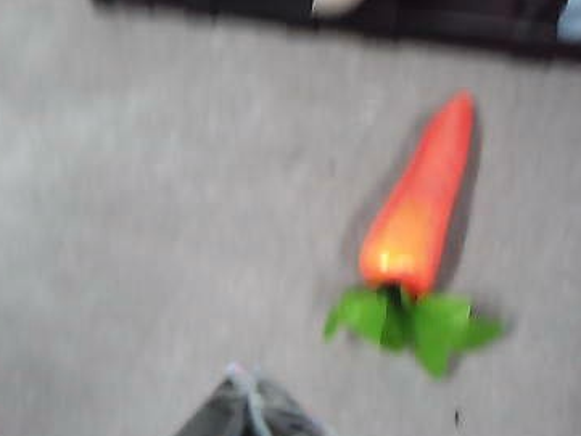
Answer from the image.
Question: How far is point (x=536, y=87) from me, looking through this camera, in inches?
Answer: 17.5

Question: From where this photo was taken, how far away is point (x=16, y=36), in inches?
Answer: 21.7

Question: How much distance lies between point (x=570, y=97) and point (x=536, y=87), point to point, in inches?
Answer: 0.8

